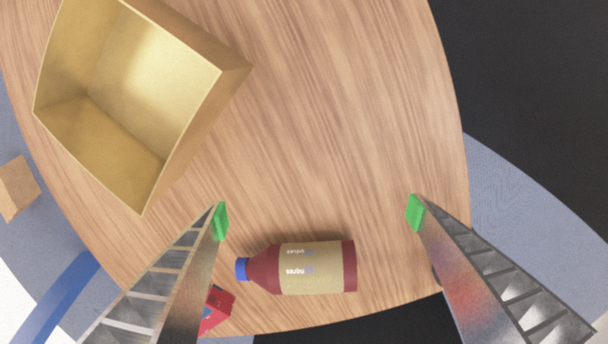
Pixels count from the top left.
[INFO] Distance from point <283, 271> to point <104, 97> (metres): 0.30 meters
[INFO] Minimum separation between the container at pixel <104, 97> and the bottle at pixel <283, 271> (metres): 0.11 meters
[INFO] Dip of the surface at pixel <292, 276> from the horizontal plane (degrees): 29 deg
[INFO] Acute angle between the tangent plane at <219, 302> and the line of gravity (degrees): 0 deg
